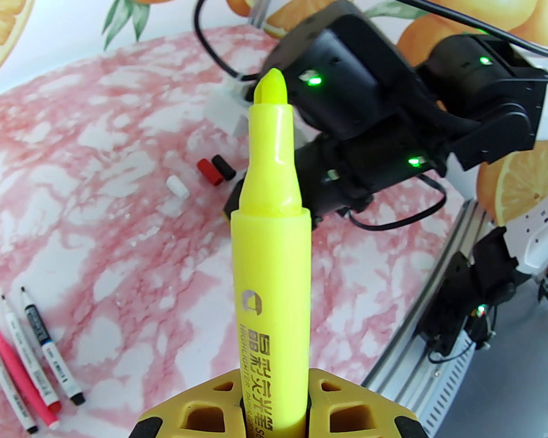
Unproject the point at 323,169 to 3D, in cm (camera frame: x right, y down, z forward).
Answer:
(3.3, -3.4, 21.8)

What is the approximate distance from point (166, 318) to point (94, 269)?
93 mm

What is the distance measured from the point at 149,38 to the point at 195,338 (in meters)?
0.632

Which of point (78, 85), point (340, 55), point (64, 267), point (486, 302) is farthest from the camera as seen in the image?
point (78, 85)

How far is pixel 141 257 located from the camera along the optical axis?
0.323 m

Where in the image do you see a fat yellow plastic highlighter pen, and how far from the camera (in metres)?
(271, 264), 0.054 metres

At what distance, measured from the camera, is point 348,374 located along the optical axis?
321mm

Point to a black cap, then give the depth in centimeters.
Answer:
(223, 167), 41.3 centimeters

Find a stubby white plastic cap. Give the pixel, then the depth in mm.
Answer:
(177, 187), 373 mm

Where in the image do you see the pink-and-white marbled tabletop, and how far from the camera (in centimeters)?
(123, 245), 32.3 centimeters

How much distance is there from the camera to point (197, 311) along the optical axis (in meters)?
0.311

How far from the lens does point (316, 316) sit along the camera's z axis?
35.2 cm

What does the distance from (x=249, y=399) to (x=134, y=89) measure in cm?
52.9

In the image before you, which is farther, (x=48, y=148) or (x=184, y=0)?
(x=184, y=0)

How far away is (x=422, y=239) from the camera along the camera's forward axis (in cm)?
48.5

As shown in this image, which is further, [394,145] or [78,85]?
[78,85]

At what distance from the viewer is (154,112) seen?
1.476 ft

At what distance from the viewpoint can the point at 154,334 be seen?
0.929 ft

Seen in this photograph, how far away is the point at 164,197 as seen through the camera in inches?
14.71

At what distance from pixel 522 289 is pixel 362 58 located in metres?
0.658

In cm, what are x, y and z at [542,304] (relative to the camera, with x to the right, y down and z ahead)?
(63.3, 19.9, 52.4)
